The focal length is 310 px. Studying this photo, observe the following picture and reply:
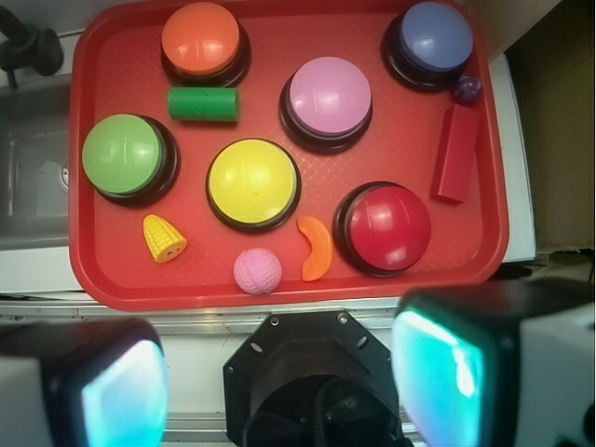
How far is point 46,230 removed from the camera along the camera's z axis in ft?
0.949

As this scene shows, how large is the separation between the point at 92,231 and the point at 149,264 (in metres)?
0.063

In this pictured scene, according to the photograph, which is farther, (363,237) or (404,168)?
(404,168)

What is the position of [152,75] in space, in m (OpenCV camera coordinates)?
(-0.130, -0.151, 0.296)

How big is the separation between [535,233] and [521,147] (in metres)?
0.089

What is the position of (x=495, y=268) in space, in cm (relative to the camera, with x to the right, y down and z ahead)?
(20.2, 3.9, 28.0)

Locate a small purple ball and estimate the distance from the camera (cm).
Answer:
(467, 88), 28.4 cm

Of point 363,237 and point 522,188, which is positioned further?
point 522,188

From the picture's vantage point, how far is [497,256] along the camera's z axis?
0.279 metres

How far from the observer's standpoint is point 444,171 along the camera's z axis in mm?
285

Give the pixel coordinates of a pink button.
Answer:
[328,100]

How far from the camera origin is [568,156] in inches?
10.46

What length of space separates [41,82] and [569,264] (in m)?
0.580

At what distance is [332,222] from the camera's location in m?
0.289

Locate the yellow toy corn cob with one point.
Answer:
(163,237)

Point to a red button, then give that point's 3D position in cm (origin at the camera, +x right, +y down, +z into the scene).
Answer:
[386,225], at (8.5, -0.2, 25.2)

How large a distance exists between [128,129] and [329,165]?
0.599 feet

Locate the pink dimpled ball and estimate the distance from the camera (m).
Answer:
[258,271], 0.252 m

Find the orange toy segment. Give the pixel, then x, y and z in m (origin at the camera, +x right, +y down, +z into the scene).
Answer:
(316, 249), at (0.030, 0.019, 0.281)

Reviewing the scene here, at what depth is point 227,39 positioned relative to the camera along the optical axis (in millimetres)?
266

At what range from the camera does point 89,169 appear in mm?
262

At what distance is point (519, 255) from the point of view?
29.2 centimetres
